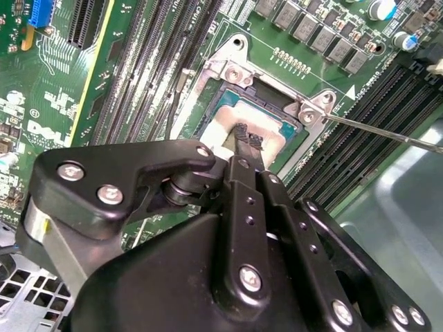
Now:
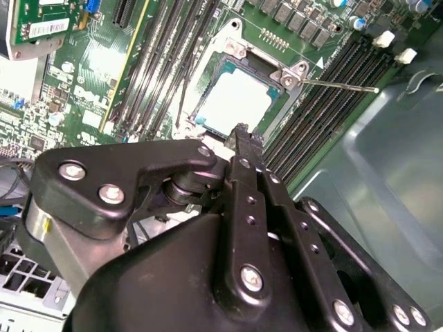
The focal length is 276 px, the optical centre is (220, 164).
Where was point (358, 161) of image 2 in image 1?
[401, 221]
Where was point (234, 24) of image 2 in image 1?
[237, 42]
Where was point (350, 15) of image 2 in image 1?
[396, 31]
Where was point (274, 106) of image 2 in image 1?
[288, 146]
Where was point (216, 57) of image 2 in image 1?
[212, 85]
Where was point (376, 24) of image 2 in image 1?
[438, 44]
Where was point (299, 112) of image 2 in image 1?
[321, 154]
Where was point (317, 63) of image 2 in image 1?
[347, 93]
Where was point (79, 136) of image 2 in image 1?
hidden
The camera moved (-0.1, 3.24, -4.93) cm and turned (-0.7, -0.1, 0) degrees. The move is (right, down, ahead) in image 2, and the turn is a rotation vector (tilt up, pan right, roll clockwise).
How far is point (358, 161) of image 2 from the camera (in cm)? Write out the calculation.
Same point in image 1: (401, 221)
Lens distortion: small
With the camera's turn undone = (401, 221) rotated by (0.7, 0.1, 0) degrees = (401, 218)
Shift in y = 218 − 161 = 57 px
Pixels from centre = 218 − 164 = 54 px
Depth = (focal length × move down − pixels from centre × move ahead) ÷ shift = (276 × 3.24 − 54 × (-4.93)) ÷ 57 = (894.24 − (-266.22)) ÷ 57 = 1160.46 ÷ 57 = 20.4 cm
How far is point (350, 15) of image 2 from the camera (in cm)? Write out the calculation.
Same point in image 1: (396, 31)
Lens distortion: small
With the camera's turn undone = (396, 31) rotated by (0.7, 0.1, 0) degrees = (398, 27)
Shift in x = 398 − 350 = 48 px
Pixels from centre = 398 − 220 = 178 px
Depth = (focal length × move right − pixels from centre × move ahead) ÷ shift = (276 × (-0.1) − 178 × (-4.93)) ÷ 48 = (-27.6 − (-877.54)) ÷ 48 = 849.94 ÷ 48 = 17.7 cm
